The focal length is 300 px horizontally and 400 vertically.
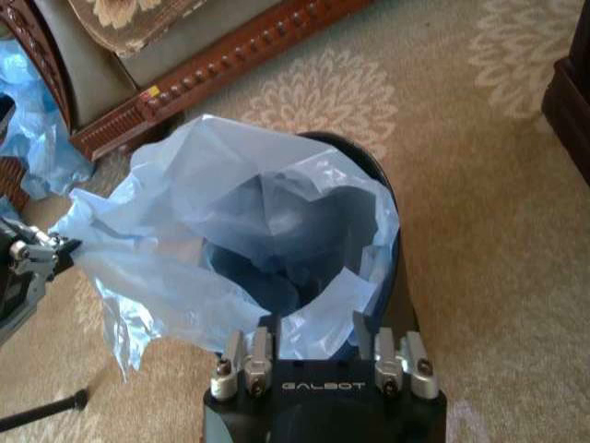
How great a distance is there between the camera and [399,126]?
63.6cm

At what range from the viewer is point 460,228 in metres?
0.503

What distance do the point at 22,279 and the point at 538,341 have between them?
0.579m

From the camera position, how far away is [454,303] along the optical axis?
0.463 metres

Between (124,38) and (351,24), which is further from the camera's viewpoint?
(351,24)

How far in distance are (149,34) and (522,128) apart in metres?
0.752

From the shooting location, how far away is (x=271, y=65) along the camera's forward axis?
90.6 cm

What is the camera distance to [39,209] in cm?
112.9

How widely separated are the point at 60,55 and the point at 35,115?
0.375 m

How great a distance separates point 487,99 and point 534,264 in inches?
10.53

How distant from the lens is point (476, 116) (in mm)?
573

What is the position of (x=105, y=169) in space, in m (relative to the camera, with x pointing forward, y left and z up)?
(1.060, 0.684, 0.153)

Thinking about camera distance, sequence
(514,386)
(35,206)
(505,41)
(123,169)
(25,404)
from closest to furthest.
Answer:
1. (514,386)
2. (505,41)
3. (25,404)
4. (123,169)
5. (35,206)

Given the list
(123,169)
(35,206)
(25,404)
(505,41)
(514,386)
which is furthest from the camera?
(35,206)

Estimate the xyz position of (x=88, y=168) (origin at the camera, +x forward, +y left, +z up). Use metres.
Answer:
(1.065, 0.747, 0.157)

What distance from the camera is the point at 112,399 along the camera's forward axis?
2.076ft

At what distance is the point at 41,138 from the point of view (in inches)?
38.33

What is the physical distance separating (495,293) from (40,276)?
551 mm

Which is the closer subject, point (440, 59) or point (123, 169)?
point (440, 59)

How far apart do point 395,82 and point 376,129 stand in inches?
4.29

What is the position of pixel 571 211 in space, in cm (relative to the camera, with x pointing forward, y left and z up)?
(44.8, -41.0, 1.7)

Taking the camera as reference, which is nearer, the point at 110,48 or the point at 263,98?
the point at 110,48

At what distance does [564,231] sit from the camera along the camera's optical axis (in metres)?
0.442
